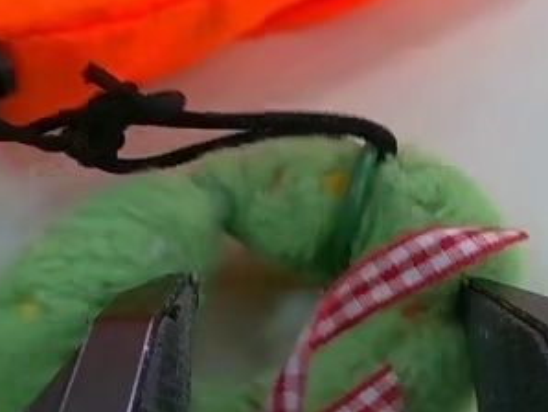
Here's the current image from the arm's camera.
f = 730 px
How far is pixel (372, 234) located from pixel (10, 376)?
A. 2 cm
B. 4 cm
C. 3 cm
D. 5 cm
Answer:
D
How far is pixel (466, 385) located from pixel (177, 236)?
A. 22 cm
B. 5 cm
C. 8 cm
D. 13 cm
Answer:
B
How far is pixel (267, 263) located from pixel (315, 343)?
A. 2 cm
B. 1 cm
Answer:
A
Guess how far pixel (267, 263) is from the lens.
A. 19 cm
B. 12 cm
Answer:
B
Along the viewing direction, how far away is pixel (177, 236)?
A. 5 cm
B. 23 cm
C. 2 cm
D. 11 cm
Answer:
D
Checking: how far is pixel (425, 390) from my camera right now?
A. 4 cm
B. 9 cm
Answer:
B
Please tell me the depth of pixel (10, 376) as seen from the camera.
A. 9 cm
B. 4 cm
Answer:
A
